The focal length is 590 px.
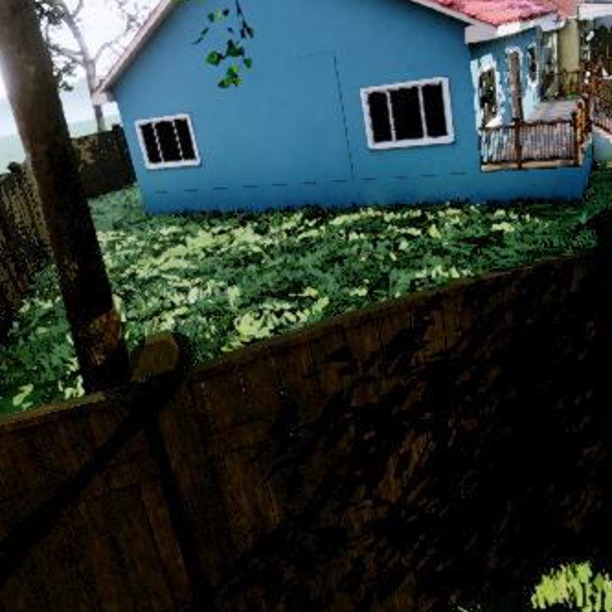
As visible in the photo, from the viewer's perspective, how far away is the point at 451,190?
1289 cm

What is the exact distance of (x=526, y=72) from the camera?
56.9ft

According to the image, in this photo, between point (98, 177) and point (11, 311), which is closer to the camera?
point (11, 311)

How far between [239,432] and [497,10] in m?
12.3

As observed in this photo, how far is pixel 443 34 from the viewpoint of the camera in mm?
11437

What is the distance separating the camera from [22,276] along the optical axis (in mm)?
12236

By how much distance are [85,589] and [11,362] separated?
7123mm

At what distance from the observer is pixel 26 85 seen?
5257 millimetres

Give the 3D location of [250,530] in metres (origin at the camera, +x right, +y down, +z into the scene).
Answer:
(-0.32, 1.28, 3.63)

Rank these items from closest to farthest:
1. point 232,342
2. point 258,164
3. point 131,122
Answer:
point 232,342
point 258,164
point 131,122

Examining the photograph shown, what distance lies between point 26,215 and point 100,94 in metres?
4.24

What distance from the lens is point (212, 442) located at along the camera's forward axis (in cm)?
334

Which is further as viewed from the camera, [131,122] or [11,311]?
[131,122]

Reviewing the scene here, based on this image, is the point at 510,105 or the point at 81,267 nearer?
the point at 81,267

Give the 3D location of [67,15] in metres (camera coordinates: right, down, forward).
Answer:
(-11.78, -14.37, 27.60)

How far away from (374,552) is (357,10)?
11.3 meters

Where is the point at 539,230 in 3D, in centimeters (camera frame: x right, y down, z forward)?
(424, -141, 1051)

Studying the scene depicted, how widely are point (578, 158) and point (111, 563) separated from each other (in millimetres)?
11192

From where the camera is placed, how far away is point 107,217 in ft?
58.5

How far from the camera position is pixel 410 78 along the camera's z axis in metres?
12.2

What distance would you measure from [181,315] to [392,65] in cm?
702

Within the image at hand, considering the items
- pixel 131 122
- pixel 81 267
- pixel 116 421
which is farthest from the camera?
pixel 131 122

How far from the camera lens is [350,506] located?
3779 mm
